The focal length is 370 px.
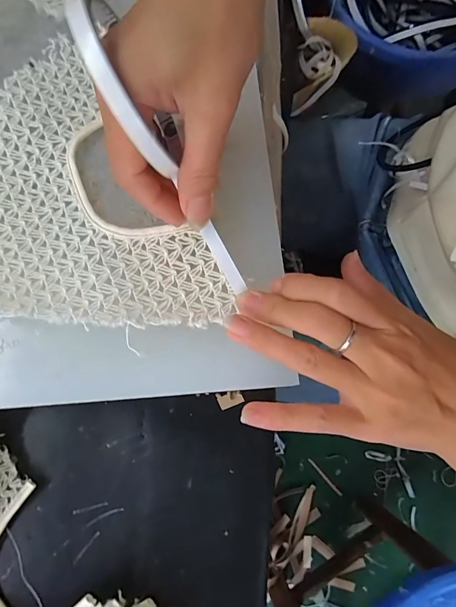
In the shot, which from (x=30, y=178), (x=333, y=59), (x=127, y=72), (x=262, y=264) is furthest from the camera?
(x=333, y=59)

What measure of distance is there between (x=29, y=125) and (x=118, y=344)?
0.15m

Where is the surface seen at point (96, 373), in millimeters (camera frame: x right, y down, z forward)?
(-75, 39, 204)

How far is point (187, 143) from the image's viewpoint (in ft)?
0.56

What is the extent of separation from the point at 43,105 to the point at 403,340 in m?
0.25

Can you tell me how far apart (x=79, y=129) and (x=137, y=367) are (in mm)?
155

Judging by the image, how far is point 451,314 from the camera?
0.34m

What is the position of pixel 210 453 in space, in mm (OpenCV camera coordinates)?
(-12, 95, 235)

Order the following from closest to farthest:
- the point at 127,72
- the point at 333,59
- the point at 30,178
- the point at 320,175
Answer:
1. the point at 127,72
2. the point at 30,178
3. the point at 333,59
4. the point at 320,175

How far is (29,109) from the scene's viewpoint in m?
0.23

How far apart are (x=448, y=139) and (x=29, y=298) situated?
335 millimetres

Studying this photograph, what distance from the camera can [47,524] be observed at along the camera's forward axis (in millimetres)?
220

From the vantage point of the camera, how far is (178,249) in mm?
218

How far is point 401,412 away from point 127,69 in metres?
0.20

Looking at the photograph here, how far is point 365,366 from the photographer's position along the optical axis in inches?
7.32

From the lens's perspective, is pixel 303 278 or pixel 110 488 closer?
pixel 303 278

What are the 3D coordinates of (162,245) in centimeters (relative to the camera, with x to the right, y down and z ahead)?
(-4.0, -3.4, 21.6)

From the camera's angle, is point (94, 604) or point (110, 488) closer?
point (94, 604)

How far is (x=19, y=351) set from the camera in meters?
0.20

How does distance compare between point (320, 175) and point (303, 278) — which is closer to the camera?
point (303, 278)

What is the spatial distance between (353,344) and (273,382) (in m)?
0.05

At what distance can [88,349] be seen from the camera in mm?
209

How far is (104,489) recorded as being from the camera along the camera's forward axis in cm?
22.7
